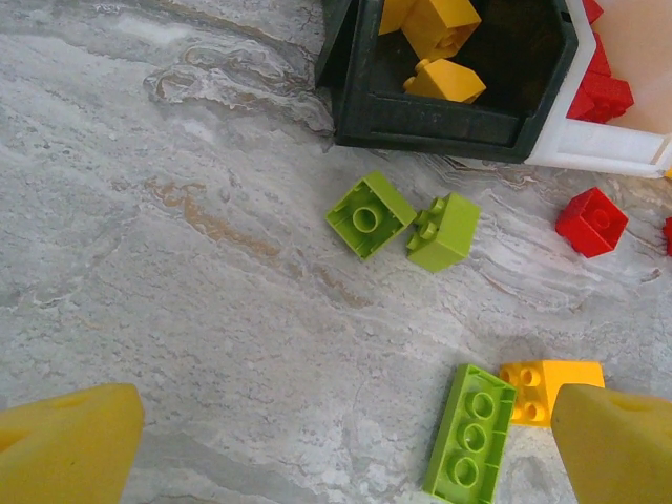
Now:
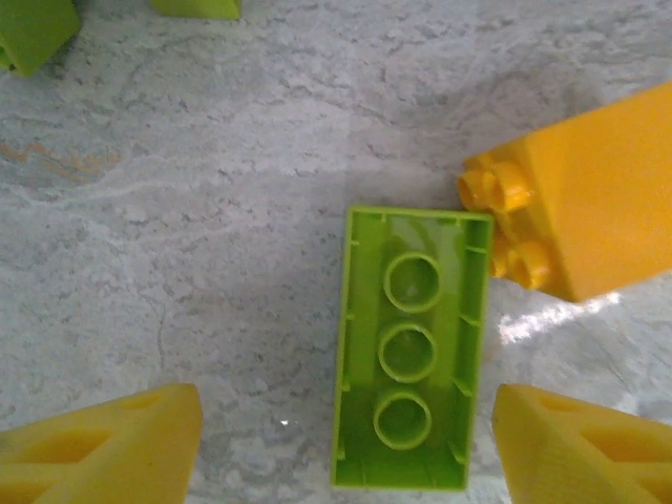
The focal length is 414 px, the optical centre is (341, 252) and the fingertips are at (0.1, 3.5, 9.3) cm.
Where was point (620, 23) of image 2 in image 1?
[560, 335]
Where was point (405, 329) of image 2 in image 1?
[476, 426]
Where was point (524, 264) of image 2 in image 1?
[534, 407]
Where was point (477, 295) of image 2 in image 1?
[505, 421]
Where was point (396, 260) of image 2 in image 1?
[478, 393]
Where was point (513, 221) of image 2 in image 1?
[525, 394]
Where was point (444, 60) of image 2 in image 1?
[500, 322]
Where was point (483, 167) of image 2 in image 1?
[515, 368]
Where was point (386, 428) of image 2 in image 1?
[456, 476]
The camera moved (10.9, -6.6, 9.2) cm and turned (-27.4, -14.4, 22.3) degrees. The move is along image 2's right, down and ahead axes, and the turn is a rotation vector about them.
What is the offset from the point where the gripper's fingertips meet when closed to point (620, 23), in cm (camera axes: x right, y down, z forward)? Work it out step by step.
Same point in image 1: (560, 335)
Lens distortion: small
Corrected for the turn = (560, 335) rotated by (27.4, 14.4, -22.3) degrees = (719, -11)
Shift in x = 719 - 620 = 99 px
Pixels from centre = 719 - 341 = 378 px
Depth = (focal length * move right - pixels from centre * move ahead) / shift = (414 * 10.9 - 378 * 9.2) / 99 = (4512.6 - 3477.6) / 99 = 1035 / 99 = 10.5 cm
Right of the camera = (x - centre x) * depth / focal length = (620 - 341) * 10.5 / 414 = 7.1 cm
Down from the camera = (y - centre y) * depth / focal length = (23 - 252) * 10.5 / 414 = -5.8 cm
From the fingertips = (right, down, depth) - fingertips = (7.1, -5.8, 10.5) - (0.1, 3.5, 9.3) = (7.0, -9.3, 1.2) cm
If I closed now, would that point be between the fingertips? no
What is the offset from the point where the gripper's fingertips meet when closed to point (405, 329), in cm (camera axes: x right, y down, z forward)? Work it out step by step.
Same point in image 1: (476, 426)
Lens distortion: small
Corrected for the turn = (476, 426) rotated by (27.4, 14.4, -22.3) degrees = (616, 141)
Shift in x = 616 - 405 = 211 px
Pixels from centre = 616 - 341 = 275 px
Depth = (focal length * move right - pixels from centre * move ahead) / shift = (414 * 10.9 - 275 * 9.2) / 211 = (4512.6 - 2530) / 211 = 1982.6 / 211 = 9.4 cm
Right of the camera = (x - centre x) * depth / focal length = (405 - 341) * 9.4 / 414 = 1.5 cm
Down from the camera = (y - centre y) * depth / focal length = (329 - 252) * 9.4 / 414 = 1.7 cm
From the fingertips = (right, down, depth) - fingertips = (1.5, 1.7, 9.4) - (0.1, 3.5, 9.3) = (1.4, -1.8, 0.1) cm
If I closed now, would that point be between the fingertips? maybe
